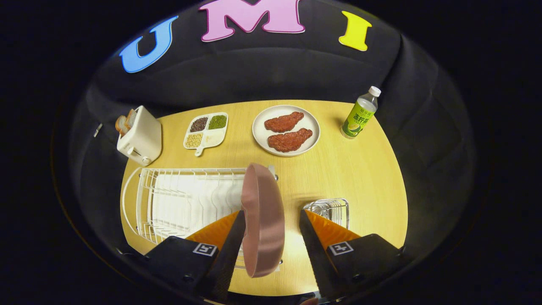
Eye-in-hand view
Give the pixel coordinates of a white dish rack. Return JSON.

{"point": [178, 203]}

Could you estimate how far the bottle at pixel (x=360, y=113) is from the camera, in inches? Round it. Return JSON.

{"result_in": 12}

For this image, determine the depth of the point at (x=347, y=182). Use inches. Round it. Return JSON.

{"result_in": 13}

